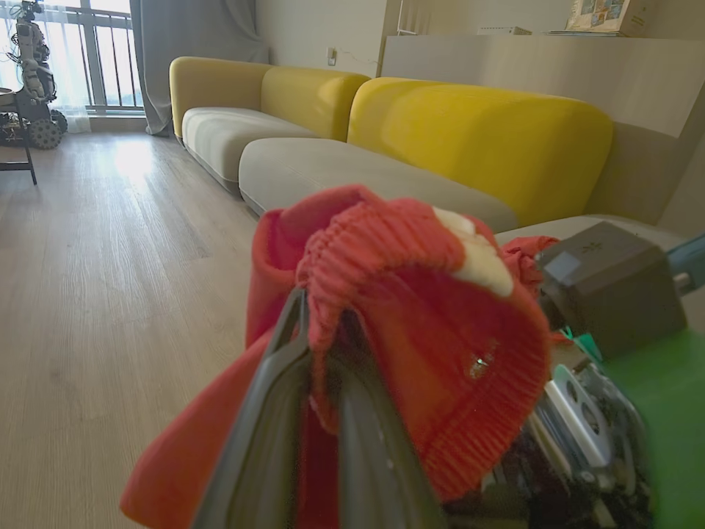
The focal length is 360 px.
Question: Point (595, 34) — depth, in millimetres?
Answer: Estimated at 1298 millimetres.

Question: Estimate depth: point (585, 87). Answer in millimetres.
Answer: 1282 millimetres.

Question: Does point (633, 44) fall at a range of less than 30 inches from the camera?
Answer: No.

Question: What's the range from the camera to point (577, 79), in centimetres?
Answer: Its depth is about 129.8 centimetres.

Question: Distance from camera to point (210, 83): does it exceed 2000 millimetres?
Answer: Yes.

